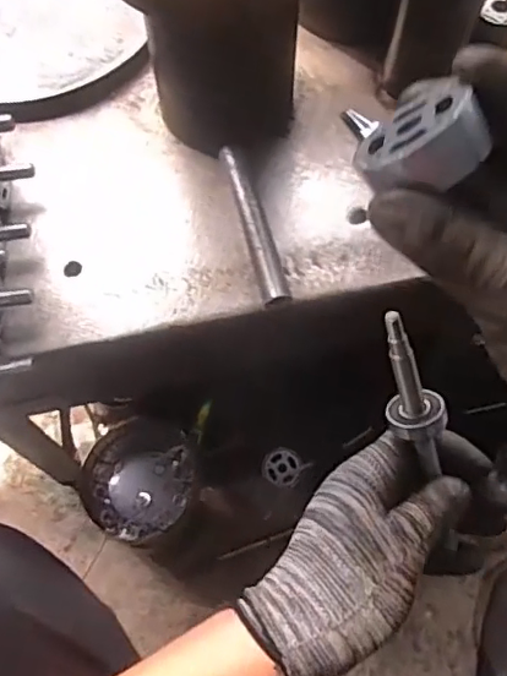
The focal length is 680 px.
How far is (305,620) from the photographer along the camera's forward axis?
0.333 m

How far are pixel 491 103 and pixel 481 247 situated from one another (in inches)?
2.22

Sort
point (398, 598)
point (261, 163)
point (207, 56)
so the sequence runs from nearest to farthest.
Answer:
point (398, 598) < point (207, 56) < point (261, 163)

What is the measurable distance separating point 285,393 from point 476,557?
302 millimetres

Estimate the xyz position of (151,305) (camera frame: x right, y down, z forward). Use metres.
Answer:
(-0.076, -0.025, 0.504)

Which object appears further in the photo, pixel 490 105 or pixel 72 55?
pixel 72 55

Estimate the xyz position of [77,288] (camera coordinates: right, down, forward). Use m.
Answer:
(-0.132, -0.038, 0.510)

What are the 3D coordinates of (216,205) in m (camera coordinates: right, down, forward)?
(-0.030, -0.106, 0.533)

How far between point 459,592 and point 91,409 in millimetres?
506

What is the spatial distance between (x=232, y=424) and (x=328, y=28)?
1.664 feet

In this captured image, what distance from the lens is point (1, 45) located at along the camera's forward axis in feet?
1.854

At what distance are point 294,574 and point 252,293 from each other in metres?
0.216

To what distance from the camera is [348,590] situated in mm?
334

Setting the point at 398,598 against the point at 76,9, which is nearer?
the point at 398,598

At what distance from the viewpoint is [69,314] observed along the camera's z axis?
50.1cm

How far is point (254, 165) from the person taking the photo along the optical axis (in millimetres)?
532

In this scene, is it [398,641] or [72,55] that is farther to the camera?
[398,641]

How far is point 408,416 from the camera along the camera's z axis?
0.367m

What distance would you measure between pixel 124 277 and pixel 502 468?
49.6cm

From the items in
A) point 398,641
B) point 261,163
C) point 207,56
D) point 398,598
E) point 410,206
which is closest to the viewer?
point 410,206

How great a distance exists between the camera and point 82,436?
0.883 meters

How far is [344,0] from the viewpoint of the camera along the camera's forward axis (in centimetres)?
57.9

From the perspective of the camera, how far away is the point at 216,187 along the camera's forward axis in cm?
53.9
